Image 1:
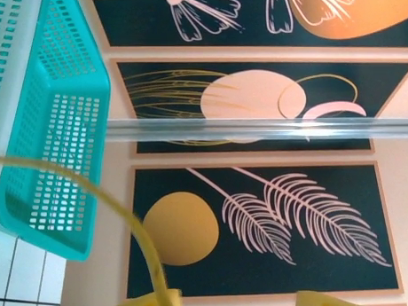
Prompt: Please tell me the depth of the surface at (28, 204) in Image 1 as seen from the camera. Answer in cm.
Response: 56.4 centimeters.

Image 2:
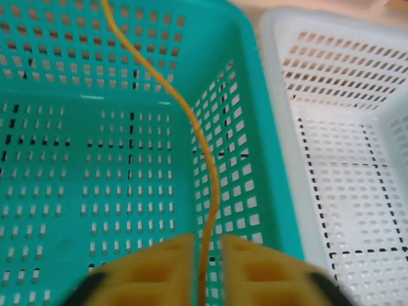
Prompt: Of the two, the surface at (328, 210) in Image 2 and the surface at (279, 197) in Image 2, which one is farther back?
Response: The surface at (328, 210) in Image 2.

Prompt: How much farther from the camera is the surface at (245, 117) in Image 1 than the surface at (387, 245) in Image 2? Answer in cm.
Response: 63.0 centimeters.

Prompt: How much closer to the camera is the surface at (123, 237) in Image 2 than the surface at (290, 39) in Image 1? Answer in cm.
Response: 45.4 centimeters.

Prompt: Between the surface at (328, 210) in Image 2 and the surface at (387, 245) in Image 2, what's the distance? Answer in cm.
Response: 7.7 centimeters.

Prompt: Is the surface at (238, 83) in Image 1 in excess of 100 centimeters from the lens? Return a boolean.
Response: False

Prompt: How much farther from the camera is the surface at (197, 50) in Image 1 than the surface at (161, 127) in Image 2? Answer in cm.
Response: 43.5 centimeters.

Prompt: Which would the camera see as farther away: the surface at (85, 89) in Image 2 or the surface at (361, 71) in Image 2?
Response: The surface at (361, 71) in Image 2.

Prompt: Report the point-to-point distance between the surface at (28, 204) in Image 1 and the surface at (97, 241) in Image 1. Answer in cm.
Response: 27.6 centimeters.

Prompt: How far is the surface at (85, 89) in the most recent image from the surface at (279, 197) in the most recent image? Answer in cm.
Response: 20.0 centimeters.

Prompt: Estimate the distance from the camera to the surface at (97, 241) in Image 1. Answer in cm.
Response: 81.0 centimeters.

